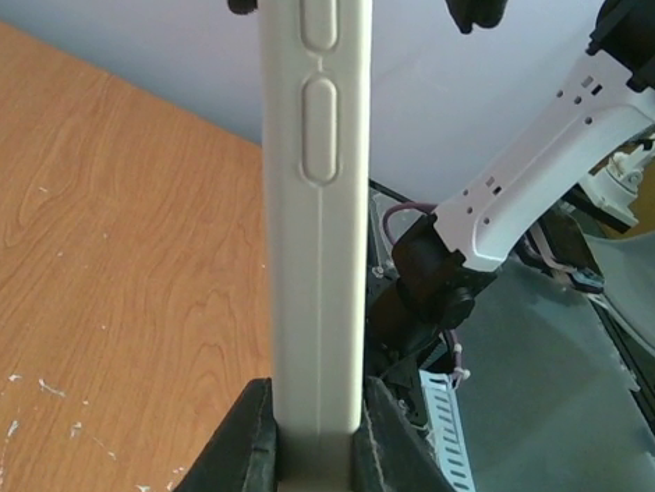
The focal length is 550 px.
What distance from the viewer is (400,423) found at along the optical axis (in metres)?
0.076

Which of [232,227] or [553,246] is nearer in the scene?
[232,227]

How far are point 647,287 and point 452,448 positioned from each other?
3.114 ft

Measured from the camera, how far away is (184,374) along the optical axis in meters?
0.429

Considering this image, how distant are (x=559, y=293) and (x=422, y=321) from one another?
20.26 inches

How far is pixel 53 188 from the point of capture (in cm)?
48.0

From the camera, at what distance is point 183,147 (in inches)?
24.93

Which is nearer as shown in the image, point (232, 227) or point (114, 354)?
point (114, 354)

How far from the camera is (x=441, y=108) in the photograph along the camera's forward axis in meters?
0.766

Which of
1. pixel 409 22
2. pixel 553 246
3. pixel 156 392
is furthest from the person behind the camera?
pixel 553 246

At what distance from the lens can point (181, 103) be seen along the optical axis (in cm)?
72.7

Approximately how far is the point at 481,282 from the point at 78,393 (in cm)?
34.0

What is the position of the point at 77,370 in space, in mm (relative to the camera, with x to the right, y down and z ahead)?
(-177, 88, 383)

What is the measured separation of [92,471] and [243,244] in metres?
0.278

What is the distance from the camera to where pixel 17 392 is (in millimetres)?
350

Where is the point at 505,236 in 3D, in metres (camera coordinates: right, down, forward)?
(0.150, -0.009, 0.466)

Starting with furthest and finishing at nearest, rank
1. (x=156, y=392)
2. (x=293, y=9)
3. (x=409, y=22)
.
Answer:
(x=409, y=22)
(x=156, y=392)
(x=293, y=9)

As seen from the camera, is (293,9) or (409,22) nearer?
(293,9)

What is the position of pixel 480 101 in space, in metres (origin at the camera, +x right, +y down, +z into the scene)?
(0.214, -0.204, 0.761)

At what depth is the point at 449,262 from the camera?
1.581ft

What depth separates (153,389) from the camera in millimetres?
406

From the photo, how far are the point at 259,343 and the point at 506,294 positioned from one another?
0.471 metres

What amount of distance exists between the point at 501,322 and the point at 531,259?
0.655 feet
